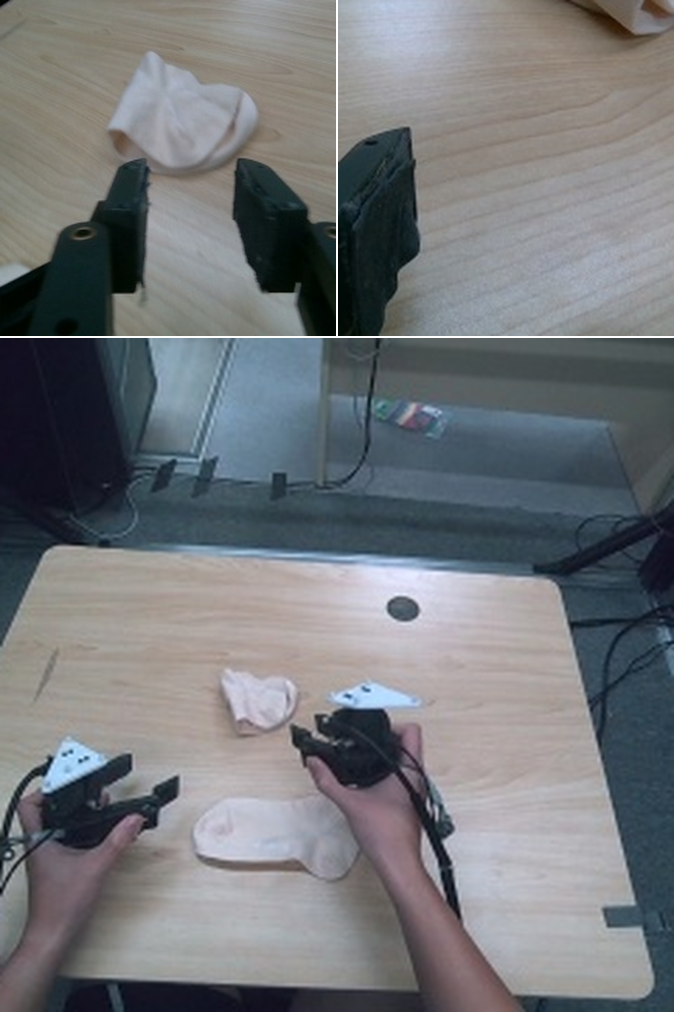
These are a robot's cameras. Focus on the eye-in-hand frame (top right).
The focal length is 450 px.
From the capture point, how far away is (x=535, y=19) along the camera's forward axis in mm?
197

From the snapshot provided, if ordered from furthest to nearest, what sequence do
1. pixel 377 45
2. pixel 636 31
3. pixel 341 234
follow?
pixel 636 31, pixel 377 45, pixel 341 234

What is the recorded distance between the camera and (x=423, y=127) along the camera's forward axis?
14.8 centimetres

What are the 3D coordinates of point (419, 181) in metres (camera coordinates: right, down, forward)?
(-0.026, 0.004, 0.136)

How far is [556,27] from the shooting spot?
195mm

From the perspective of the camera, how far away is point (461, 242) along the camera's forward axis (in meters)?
0.13

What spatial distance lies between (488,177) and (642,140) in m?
0.06

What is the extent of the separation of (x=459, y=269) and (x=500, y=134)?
51mm

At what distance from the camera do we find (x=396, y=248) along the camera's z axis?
0.09 m

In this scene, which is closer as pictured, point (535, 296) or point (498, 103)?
point (535, 296)

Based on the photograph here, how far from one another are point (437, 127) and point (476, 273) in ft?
0.17

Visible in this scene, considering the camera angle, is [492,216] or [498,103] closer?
[492,216]

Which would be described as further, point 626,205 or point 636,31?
point 636,31

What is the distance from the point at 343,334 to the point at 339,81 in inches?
4.12

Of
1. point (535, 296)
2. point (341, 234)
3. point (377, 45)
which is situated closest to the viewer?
point (341, 234)

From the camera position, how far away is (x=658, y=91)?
0.600ft

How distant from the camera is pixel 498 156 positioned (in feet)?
0.48

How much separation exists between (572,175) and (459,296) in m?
0.06

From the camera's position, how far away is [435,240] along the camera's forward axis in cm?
12.5

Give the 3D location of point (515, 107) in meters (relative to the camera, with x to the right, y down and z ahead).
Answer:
(0.003, -0.022, 0.161)

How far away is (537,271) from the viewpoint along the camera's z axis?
12.5 cm

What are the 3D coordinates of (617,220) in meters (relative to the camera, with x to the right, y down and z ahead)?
(0.035, 0.016, 0.141)

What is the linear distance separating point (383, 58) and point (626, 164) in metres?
0.10
